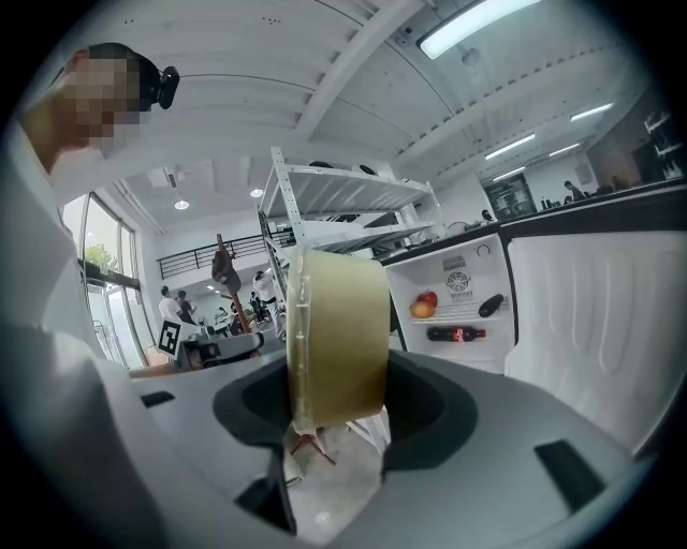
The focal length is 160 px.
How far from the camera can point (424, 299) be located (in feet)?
2.018

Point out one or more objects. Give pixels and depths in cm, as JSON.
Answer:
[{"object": "bottle", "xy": [457, 335], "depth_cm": 55.1}]

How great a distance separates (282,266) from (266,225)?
1.181 feet

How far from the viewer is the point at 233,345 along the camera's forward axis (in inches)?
8.22

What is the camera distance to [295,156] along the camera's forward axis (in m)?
1.488

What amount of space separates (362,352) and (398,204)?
226.7 cm

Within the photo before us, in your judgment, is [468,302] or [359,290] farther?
[468,302]

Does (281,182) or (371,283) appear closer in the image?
(371,283)

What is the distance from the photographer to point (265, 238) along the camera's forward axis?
115.8 cm

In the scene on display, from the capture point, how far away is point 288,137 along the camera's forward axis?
1369 mm

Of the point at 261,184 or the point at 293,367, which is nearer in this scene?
the point at 293,367

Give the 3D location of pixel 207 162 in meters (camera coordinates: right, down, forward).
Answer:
(-2.999, -2.430, 2.554)

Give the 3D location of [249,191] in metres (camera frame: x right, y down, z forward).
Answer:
(-2.810, -2.423, 4.199)

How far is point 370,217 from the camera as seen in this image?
5.357 m

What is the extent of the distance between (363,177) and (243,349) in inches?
47.20

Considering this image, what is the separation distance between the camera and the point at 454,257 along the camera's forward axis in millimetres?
556

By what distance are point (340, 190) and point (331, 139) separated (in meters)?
1.159

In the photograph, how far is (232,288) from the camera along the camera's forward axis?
83.7 centimetres
